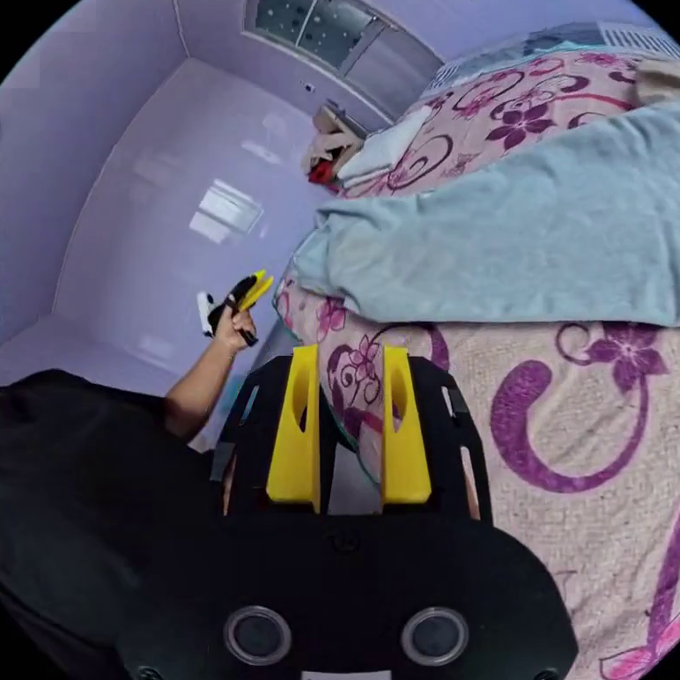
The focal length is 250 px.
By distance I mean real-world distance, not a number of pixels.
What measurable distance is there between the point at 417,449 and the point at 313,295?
1.723ft

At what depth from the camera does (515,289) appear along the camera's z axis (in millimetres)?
197

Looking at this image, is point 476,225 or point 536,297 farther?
point 476,225

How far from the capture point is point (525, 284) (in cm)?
19.1

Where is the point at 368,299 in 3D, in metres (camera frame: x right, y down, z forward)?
(0.033, -0.048, 0.288)

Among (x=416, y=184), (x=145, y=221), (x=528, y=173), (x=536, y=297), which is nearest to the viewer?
(x=536, y=297)

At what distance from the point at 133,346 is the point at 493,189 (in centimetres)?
330.7

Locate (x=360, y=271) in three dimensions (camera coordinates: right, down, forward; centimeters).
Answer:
(2.8, -9.6, 34.4)

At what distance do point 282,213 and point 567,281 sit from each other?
8.407 feet

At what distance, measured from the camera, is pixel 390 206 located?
0.41 m

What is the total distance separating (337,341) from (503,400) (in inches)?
10.99

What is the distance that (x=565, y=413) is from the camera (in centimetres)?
12.5

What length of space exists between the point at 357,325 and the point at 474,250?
0.650 ft

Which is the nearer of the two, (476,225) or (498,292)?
(498,292)

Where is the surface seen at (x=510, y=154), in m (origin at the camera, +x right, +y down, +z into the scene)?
(0.233, -0.265, 0.242)

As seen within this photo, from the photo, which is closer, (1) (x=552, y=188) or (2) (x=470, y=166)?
(1) (x=552, y=188)

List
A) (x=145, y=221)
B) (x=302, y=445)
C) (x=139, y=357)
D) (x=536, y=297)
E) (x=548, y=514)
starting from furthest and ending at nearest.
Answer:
(x=139, y=357) → (x=145, y=221) → (x=536, y=297) → (x=548, y=514) → (x=302, y=445)

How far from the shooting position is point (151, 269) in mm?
2090

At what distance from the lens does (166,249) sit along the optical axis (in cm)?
207.8

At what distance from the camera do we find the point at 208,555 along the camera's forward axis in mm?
38

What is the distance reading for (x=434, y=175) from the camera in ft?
1.31

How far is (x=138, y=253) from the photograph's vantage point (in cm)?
198.7

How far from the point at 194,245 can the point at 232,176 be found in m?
0.77
